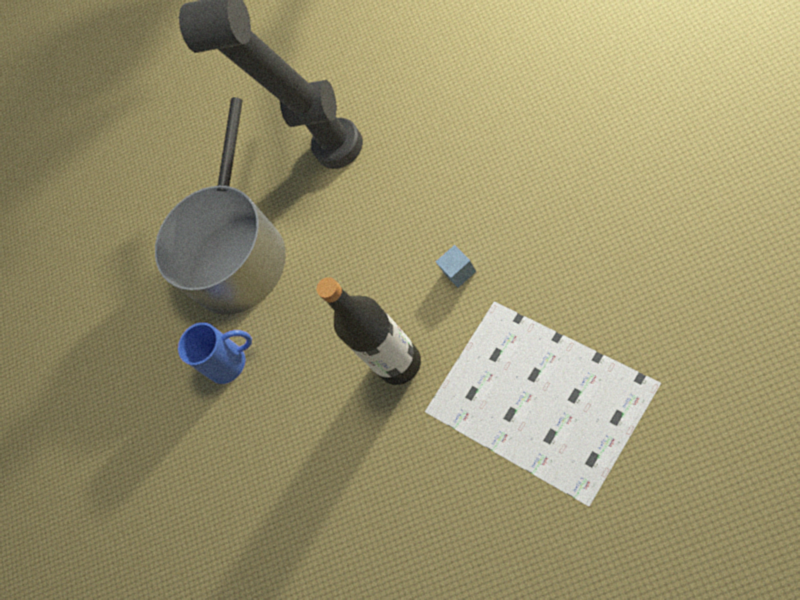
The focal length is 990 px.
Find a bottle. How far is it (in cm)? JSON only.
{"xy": [371, 334], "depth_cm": 143.3}
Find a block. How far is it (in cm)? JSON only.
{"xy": [456, 266], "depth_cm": 160.2}
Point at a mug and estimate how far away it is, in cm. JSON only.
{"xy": [222, 357], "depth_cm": 164.7}
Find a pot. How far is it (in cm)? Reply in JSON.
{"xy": [221, 241], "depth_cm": 183.2}
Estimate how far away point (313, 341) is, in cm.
168.4
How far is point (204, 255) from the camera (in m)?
1.83
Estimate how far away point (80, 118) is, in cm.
209.6
